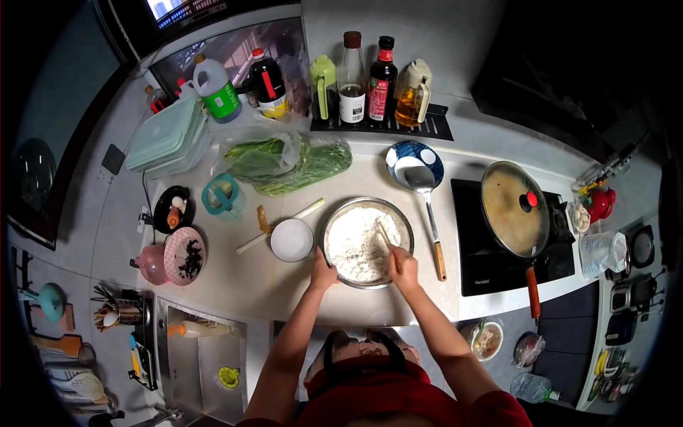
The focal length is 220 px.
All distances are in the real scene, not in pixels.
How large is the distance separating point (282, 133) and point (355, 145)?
296 millimetres

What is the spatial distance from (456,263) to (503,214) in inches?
8.98

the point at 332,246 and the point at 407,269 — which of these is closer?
the point at 407,269

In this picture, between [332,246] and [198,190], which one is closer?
[332,246]

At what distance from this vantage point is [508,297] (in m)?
0.59

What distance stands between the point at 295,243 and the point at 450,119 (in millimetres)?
614

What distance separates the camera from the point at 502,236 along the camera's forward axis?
53.0 cm

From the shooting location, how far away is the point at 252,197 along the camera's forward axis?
74.8 centimetres

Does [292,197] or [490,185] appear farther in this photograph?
[292,197]

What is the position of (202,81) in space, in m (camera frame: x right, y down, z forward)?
(-0.461, -0.444, 0.513)

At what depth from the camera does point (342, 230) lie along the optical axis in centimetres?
69.1

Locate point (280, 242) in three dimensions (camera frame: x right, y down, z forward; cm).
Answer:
(-17.4, 7.8, 61.0)

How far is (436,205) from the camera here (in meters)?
0.74

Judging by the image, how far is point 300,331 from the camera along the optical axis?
0.40 metres

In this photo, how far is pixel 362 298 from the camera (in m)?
0.62

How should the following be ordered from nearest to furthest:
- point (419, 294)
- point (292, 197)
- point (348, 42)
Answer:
point (348, 42) → point (419, 294) → point (292, 197)

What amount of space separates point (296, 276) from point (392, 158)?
0.49m

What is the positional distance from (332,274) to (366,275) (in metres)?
0.12

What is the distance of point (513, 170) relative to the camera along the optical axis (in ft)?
1.82

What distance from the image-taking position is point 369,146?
743 millimetres

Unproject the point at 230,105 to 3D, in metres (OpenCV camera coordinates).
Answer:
(-0.388, -0.383, 0.622)

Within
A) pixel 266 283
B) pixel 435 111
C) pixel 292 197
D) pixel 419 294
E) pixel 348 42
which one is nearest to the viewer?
pixel 348 42

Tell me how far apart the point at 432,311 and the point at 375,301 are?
22.3 centimetres
